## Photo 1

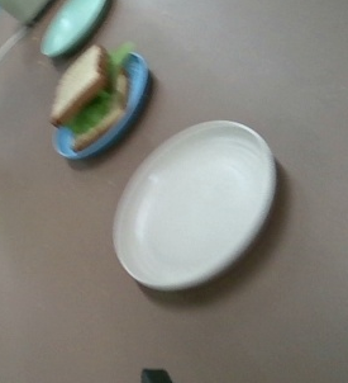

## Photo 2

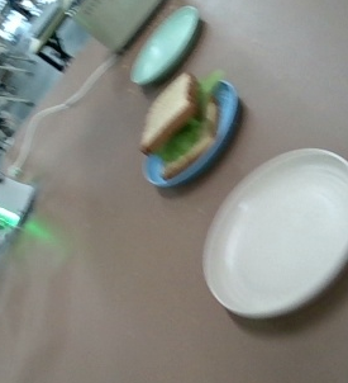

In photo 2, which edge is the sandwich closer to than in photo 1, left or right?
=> Right
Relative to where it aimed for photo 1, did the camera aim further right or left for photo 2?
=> Left
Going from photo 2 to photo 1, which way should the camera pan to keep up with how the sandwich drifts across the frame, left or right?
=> Left
